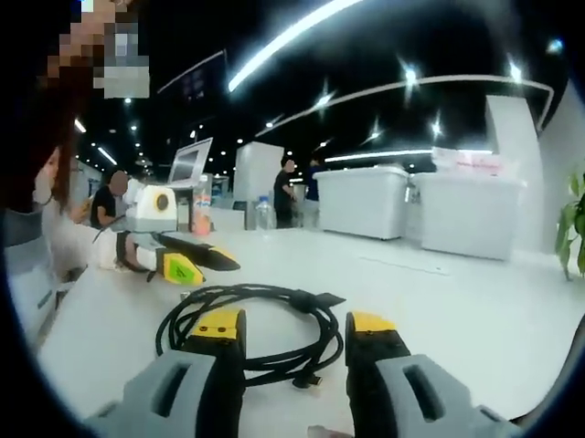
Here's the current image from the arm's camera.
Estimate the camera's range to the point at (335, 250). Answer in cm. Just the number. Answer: 51.5
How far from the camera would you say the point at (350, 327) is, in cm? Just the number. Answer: 8.5
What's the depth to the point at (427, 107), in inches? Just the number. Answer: 101.1
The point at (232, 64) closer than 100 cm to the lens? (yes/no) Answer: no
